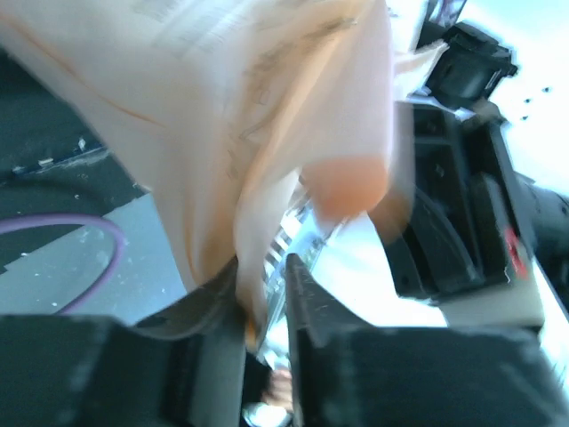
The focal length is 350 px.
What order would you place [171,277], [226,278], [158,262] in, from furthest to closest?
1. [171,277]
2. [158,262]
3. [226,278]

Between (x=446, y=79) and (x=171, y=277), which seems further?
(x=446, y=79)

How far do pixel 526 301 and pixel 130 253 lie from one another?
280 millimetres

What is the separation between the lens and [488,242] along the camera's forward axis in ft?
0.525

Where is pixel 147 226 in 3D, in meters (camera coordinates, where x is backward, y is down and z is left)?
(-0.295, 0.009, 0.116)

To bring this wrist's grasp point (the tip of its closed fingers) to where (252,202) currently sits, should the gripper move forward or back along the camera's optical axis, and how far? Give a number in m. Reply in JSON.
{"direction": "back", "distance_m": 0.020}

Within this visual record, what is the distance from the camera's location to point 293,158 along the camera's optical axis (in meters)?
0.128

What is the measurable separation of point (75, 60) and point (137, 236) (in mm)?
165

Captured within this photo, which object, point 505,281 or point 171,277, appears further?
point 171,277

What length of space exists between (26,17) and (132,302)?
268 millimetres

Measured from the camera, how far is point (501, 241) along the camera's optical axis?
0.155 m

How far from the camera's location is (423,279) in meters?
0.179

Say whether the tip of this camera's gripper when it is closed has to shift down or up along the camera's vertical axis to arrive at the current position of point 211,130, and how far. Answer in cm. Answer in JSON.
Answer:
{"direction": "up", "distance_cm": 5.5}

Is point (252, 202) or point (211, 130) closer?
point (252, 202)

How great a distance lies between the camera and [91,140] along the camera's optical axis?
0.206 meters

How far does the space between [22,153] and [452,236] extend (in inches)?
8.65

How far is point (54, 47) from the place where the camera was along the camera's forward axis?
0.153 meters

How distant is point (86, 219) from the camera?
227 millimetres

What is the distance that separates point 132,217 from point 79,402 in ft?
0.834

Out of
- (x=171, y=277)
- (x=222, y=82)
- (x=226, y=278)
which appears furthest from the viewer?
(x=171, y=277)

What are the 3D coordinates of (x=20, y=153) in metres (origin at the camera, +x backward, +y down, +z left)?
(-0.179, -0.032, 0.137)

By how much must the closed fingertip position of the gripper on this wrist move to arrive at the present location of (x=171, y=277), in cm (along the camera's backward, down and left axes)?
(-22.9, 5.0, 11.6)

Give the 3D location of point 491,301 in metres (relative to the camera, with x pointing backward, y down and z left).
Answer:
(-0.161, 0.040, -0.097)

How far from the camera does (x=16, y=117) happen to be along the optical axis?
168mm

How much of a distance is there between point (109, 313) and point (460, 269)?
1.001 feet

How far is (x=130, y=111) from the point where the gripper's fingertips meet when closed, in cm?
9.5

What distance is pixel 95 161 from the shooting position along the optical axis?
0.214 meters
